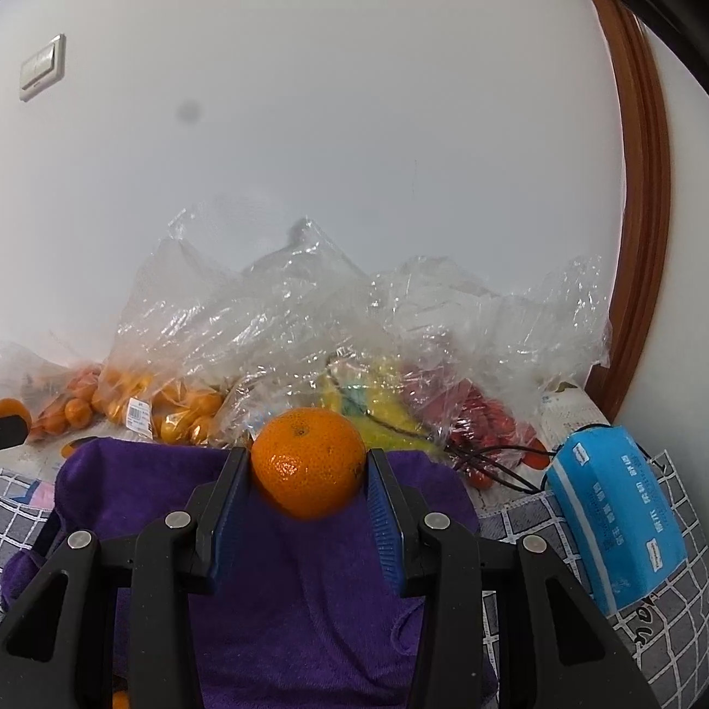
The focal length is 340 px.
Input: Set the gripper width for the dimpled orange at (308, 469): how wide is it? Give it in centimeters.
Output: 3.9 cm.
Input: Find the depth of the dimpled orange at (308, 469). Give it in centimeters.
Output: 10.4 cm.
